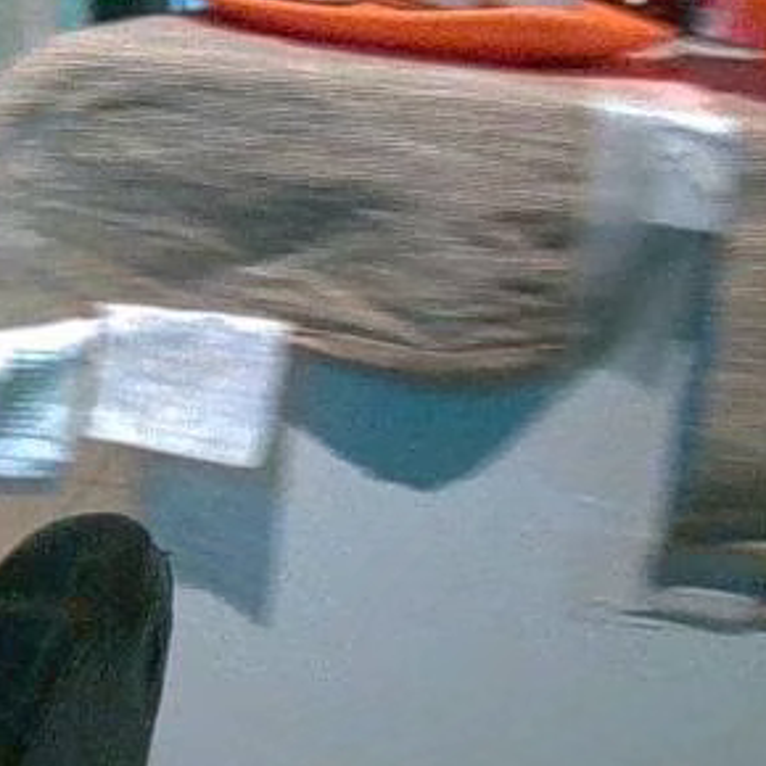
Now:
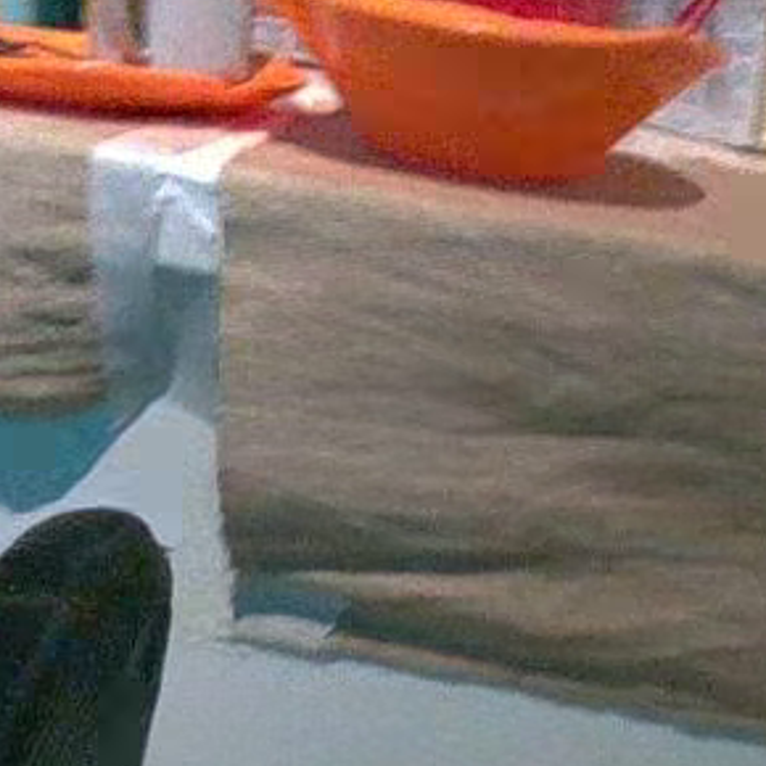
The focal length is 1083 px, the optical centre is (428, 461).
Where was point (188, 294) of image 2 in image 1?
[670, 256]
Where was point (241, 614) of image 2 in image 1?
[659, 586]
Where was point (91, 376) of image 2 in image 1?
[547, 346]
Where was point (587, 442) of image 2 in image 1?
out of view
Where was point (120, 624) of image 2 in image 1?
on the gripper
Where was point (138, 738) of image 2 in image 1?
on the gripper
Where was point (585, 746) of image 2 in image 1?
out of view
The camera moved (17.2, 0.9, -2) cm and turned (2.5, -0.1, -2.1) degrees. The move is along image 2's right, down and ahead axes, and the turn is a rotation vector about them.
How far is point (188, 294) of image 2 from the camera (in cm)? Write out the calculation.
In image 1: (670, 256)
Lens distortion: small
Without the rotation = (670, 256) rotated by (-2.5, 0.1, 2.1) degrees = (677, 313)
Parallax in x = 677 − 188 = 489 px
Pixels from centre = 677 − 428 = 249 px
Depth = (focal length × move right − pixels from centre × move ahead) ÷ parallax = (1083 × 17.2 − 249 × (-2)) ÷ 489 = (18627.6 − (-498)) ÷ 489 = 19125.6 ÷ 489 = 39.1 cm
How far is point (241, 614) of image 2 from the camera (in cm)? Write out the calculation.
In image 1: (659, 586)
Lens distortion: small
Without the rotation = (659, 586) rotated by (-2.5, 0.1, 2.1) degrees = (657, 643)
Parallax in x = 657 − 241 = 416 px
Pixels from centre = 657 − 428 = 229 px
Depth = (focal length × move right − pixels from centre × move ahead) ÷ parallax = (1083 × 17.2 − 229 × (-2)) ÷ 416 = (18627.6 − (-458)) ÷ 416 = 19085.6 ÷ 416 = 45.9 cm
